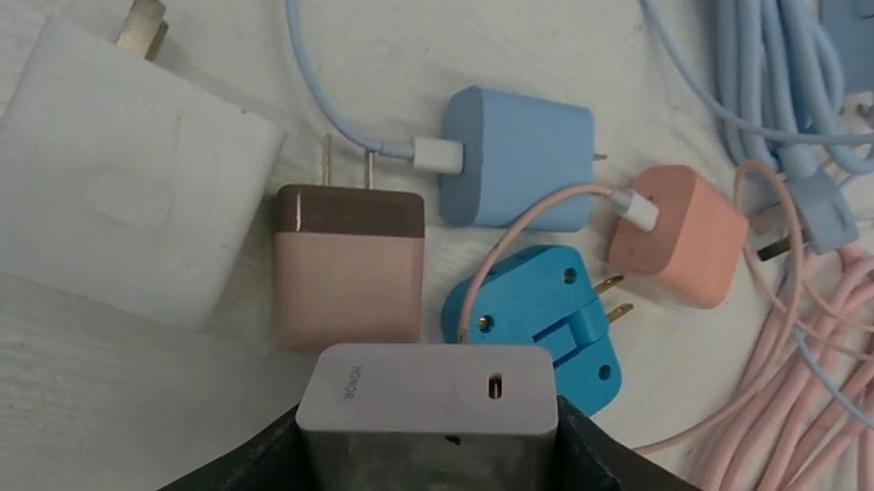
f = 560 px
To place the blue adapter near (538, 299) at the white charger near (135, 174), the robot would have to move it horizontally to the left in the image.
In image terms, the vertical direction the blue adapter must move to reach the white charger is up.
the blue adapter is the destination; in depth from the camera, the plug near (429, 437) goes farther
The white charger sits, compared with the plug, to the left in the photo.
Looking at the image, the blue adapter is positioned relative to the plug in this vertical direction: up.
